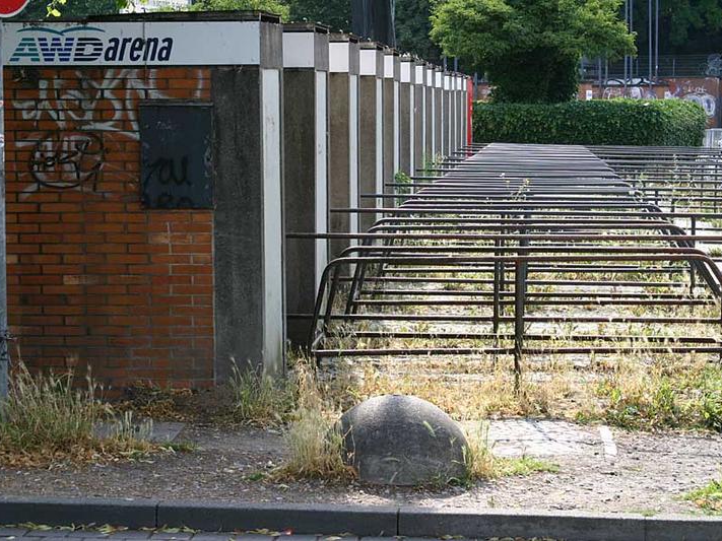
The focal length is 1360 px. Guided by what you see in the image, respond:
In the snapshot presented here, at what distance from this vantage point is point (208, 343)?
29.7 ft

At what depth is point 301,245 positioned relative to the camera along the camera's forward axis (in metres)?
11.8

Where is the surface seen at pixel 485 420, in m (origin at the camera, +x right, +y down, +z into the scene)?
(0.77, 0.93, 8.46)

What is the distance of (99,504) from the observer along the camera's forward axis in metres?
6.78

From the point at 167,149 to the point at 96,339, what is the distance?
1358 millimetres

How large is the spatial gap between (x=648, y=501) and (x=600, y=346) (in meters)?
2.79

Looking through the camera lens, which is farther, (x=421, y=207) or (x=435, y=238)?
(x=421, y=207)

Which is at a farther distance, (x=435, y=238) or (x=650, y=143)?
(x=650, y=143)

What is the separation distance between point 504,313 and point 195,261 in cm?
431

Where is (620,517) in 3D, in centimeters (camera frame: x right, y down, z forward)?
(125, 118, 655)

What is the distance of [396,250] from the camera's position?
10335mm

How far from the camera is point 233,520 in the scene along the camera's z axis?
6.70 metres

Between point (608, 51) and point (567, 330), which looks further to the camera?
point (608, 51)

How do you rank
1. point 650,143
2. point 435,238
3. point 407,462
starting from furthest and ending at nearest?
point 650,143, point 435,238, point 407,462

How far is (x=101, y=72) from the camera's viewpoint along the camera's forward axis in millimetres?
9011

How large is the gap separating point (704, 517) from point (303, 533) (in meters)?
1.94

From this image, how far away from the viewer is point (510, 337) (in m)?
10.2

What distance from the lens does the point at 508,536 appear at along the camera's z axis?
6592 mm

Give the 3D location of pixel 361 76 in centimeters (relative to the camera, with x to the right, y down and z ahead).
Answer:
(0, -226, 1592)

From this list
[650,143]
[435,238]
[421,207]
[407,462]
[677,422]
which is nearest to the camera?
[407,462]

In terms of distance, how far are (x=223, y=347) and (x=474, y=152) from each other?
84.2 feet

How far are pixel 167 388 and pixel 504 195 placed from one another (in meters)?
7.30

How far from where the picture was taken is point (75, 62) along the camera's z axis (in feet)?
29.4
